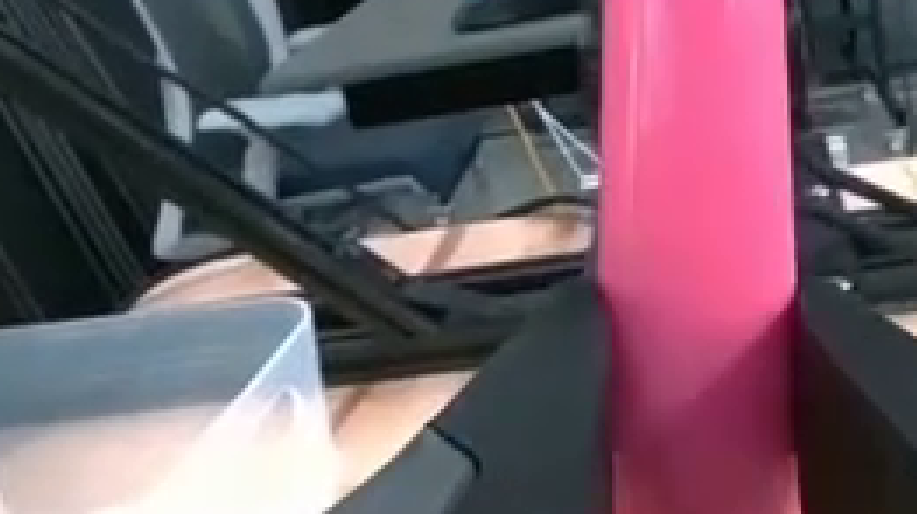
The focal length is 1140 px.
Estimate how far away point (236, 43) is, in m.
2.153
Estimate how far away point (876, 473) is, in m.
0.078
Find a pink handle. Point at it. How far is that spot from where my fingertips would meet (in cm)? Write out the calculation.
Where the fingertips would meet: at (713, 325), depth ≈ 10.9 cm
Pink handle: at (698, 176), depth ≈ 9.8 cm
Ahead = object depth - fingertip depth = 9.8 - 10.9 = -1.1 cm
Right of the fingertips ≈ -0.2 cm
Down from the fingertips ≈ -1.5 cm
Total distance = sqrt(ahead^2 + right^2 + down^2) = sqrt((-1.1)^2 + (-0.2)^2 + (-1.5)^2) = 1.9 cm
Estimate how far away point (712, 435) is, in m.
0.098
